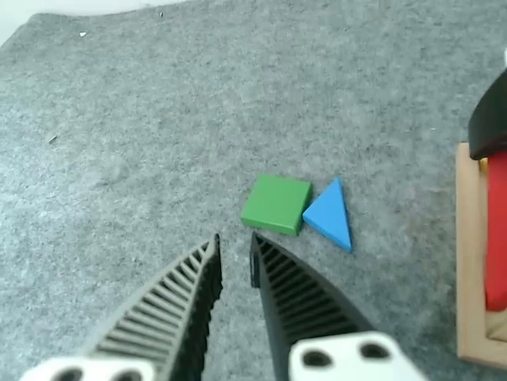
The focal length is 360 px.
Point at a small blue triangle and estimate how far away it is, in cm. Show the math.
Position in the image: (330, 214)
Edges: (305, 221), (347, 213)
Apparent size = √((347 - 305)² + (221 - 213)²) = 43 px
Physical size ≈ 2.2 cm
Distance from the camera = focal length · physical size / apparent size = 360 · 2.2 / 43 = 18.4 cm
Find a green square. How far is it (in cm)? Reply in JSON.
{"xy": [276, 204], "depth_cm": 19.3}
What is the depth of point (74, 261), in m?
0.200
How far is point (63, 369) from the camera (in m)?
0.069
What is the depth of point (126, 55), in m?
0.302
